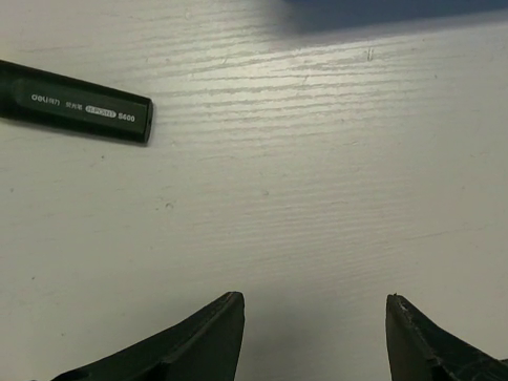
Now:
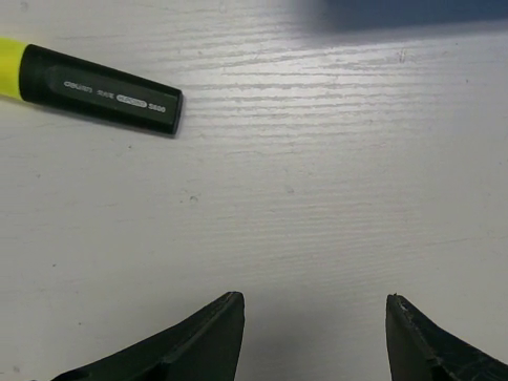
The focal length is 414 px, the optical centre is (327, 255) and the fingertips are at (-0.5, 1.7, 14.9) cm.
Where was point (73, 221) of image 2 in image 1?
[50, 234]
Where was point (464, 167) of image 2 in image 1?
[437, 161]
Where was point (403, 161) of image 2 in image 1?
[376, 158]
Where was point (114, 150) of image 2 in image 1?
[87, 161]
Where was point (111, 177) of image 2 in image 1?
[85, 188]
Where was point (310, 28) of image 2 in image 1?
[276, 31]
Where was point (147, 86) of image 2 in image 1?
[116, 96]
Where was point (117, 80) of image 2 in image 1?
[85, 91]
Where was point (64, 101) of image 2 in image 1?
[32, 114]
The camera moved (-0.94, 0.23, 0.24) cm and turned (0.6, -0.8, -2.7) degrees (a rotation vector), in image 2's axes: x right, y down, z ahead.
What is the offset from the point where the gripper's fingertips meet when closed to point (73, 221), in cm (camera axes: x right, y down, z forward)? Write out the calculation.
Same point in image 1: (50, 234)
Lens distortion: small, but the shift is too small to rely on once the turn is undone
Depth by eye ≈ 22.5 cm
Right of the camera ≈ -14.0 cm
Down from the camera ≈ -1.9 cm
From the fingertips = (right, down, depth) - fingertips = (-14.0, -1.9, 22.5) - (-0.5, 1.7, 14.9) = (-13.5, -3.6, 7.6) cm
Between the fingers? no
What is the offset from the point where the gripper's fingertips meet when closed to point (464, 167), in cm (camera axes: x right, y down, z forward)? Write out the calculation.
Same point in image 1: (437, 161)
Lens distortion: small
With the camera's turn undone = (437, 161) rotated by (-0.6, 0.8, 2.7) degrees = (447, 171)
Disparity in x = 447 - 464 = -17 px
Pixels from centre = 447 - 327 = 120 px
Depth = (focal length × move right - pixels from centre × move ahead) / disparity = (414 × (-0.94) - 120 × 0.24) / (-17) = (-389.16 - 28.8) / (-17) = -417.96 / (-17) = 24.6 cm
Right of the camera = (x - centre x) × depth / focal length = (464 - 327) × 24.6 / 414 = 8.1 cm
Down from the camera = (y - centre y) × depth / focal length = (167 - 255) × 24.6 / 414 = -5.2 cm
From the fingertips = (right, down, depth) - fingertips = (8.1, -5.2, 24.6) - (-0.5, 1.7, 14.9) = (8.6, -6.9, 9.7) cm
Between the fingers? no
